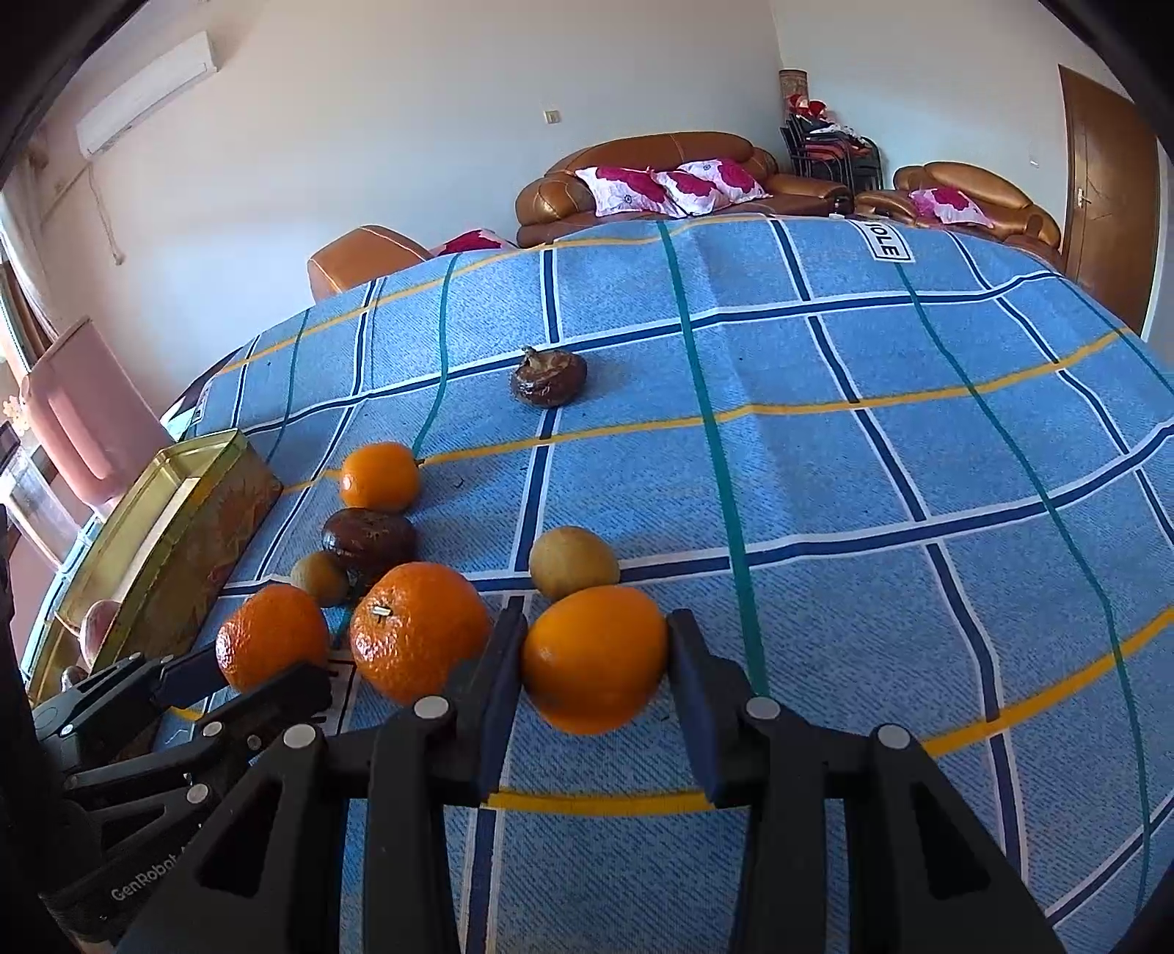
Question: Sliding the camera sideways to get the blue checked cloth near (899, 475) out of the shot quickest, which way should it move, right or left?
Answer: left

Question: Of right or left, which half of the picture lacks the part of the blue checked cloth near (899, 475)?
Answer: left

